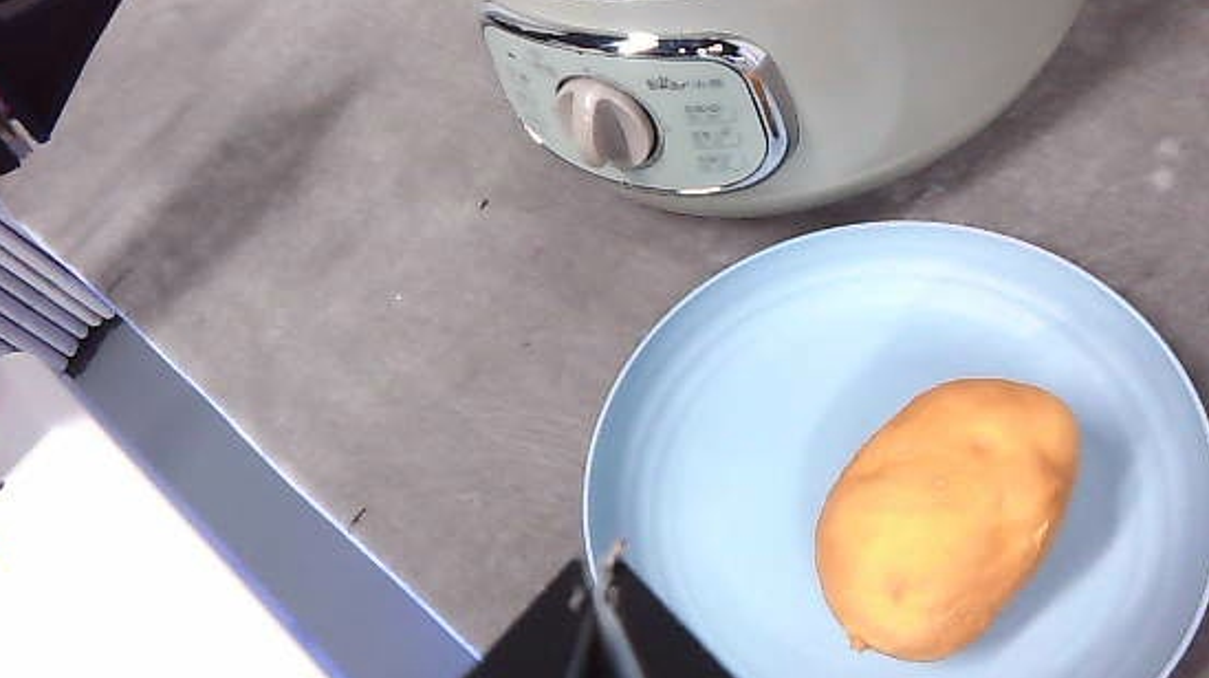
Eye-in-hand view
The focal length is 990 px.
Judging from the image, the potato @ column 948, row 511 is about 93 mm long.
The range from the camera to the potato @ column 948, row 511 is 278 mm.
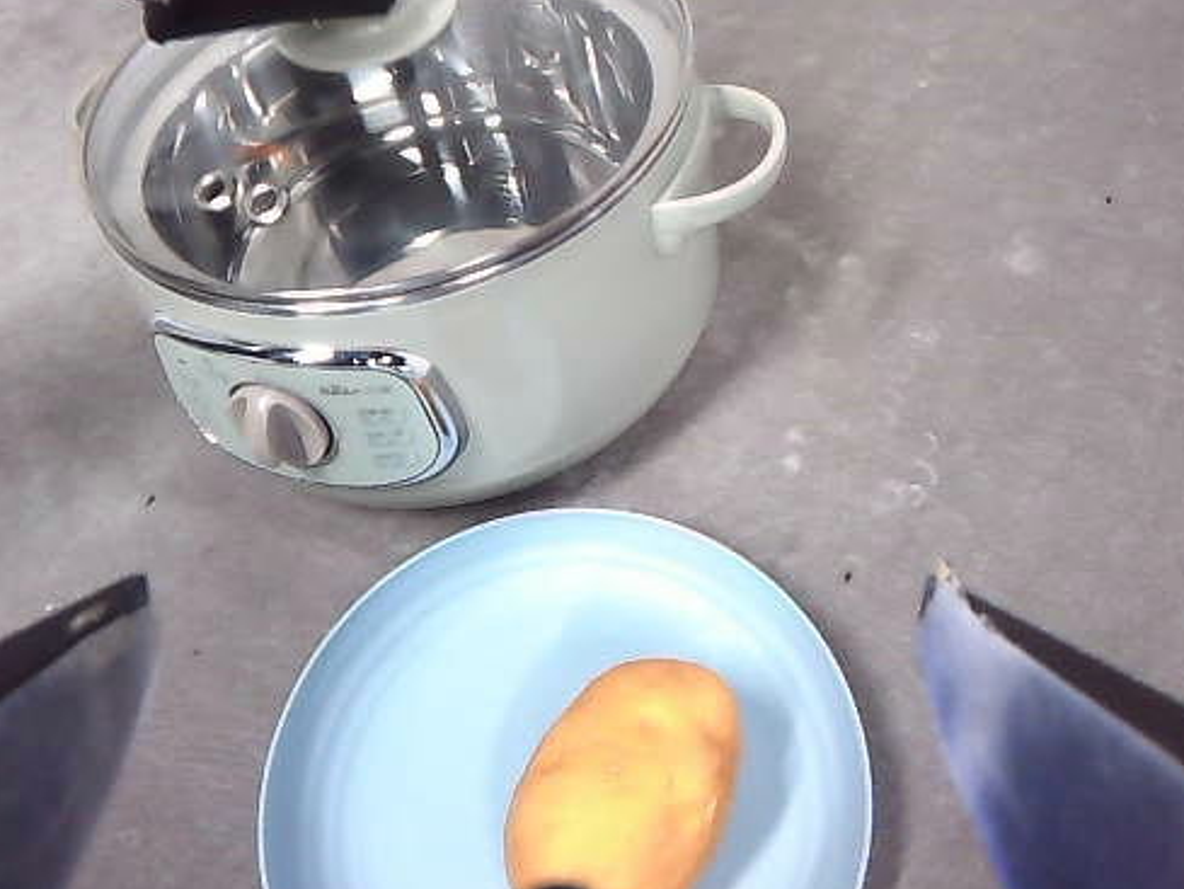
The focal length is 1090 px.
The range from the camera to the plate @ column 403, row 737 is 394 mm.
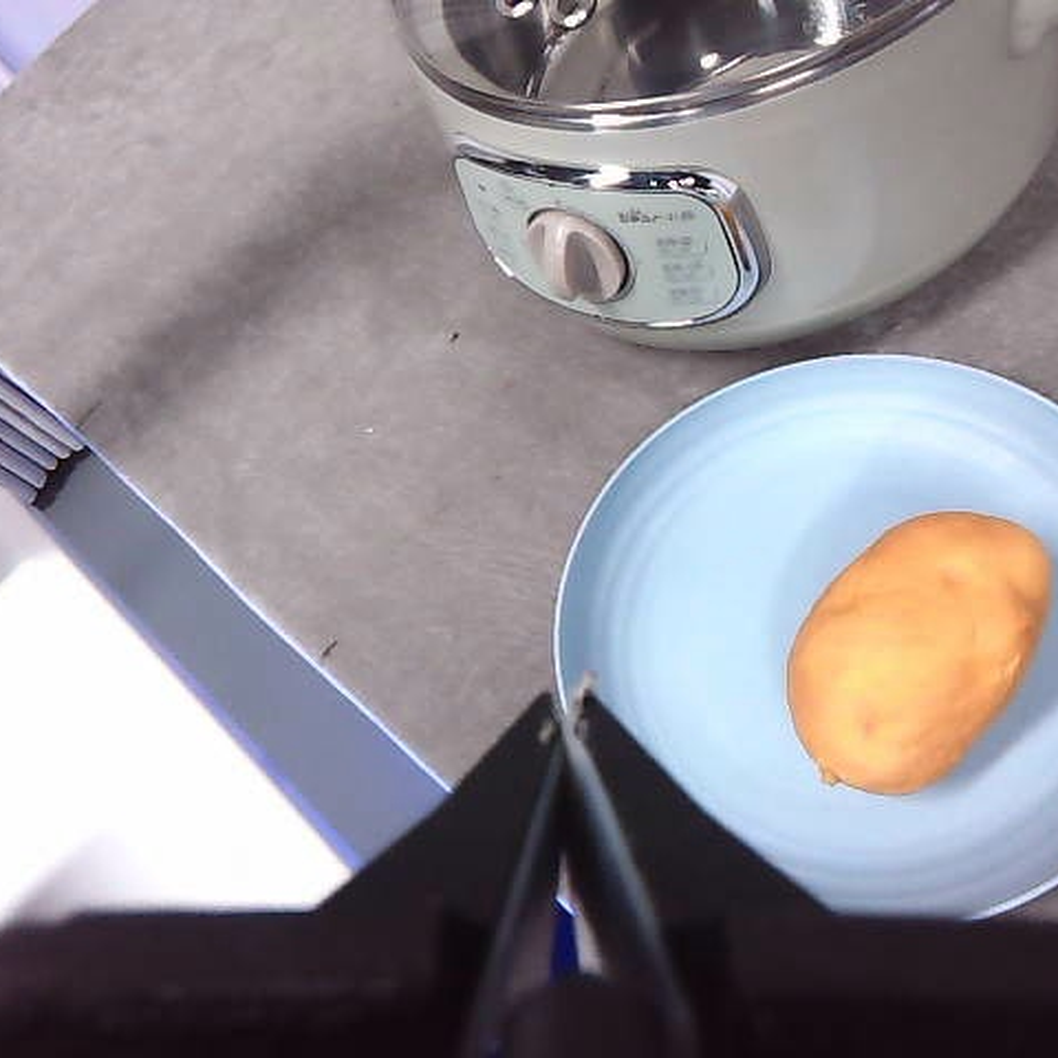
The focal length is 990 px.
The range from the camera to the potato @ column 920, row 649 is 278 mm.
